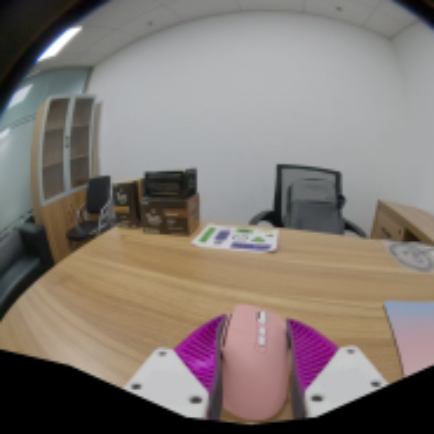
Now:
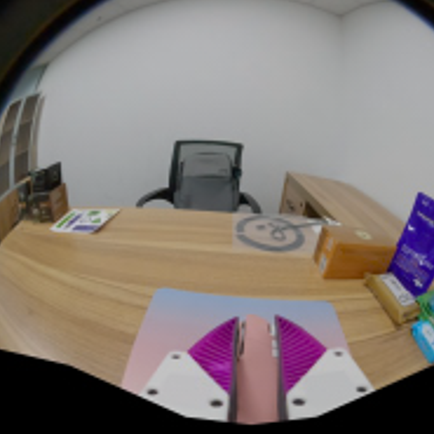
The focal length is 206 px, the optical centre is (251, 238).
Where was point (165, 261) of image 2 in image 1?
[368, 281]
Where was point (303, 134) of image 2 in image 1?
[384, 163]
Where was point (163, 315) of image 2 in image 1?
[400, 320]
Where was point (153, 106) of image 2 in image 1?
[242, 127]
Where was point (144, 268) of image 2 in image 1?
[357, 287]
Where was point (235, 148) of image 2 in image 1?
[334, 176]
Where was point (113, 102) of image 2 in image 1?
[195, 117]
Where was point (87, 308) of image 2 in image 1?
[335, 329]
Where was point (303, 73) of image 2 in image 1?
[378, 102]
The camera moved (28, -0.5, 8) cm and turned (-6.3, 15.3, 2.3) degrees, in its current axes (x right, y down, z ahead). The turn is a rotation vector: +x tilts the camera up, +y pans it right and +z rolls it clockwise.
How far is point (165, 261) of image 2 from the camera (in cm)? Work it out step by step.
Match in image 1: (368, 281)
Lens distortion: too large to triangulate
Depth by eye ~ 33.2 cm
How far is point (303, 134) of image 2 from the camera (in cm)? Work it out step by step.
Match in image 1: (384, 163)
Lens distortion: too large to triangulate
Depth by eye ~ 145.8 cm
